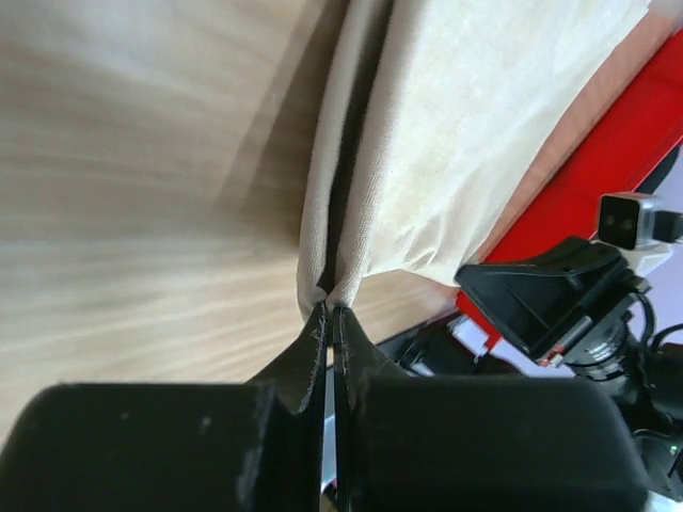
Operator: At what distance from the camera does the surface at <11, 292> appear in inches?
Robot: approx. 4.1 inches
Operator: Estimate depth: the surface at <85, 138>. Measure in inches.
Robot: approx. 3.7 inches
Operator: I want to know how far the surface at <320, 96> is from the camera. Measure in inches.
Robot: approx. 5.4 inches
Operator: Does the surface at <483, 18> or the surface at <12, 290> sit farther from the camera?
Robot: the surface at <483, 18>
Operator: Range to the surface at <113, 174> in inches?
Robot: approx. 4.1 inches
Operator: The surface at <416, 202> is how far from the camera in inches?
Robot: approx. 9.3 inches
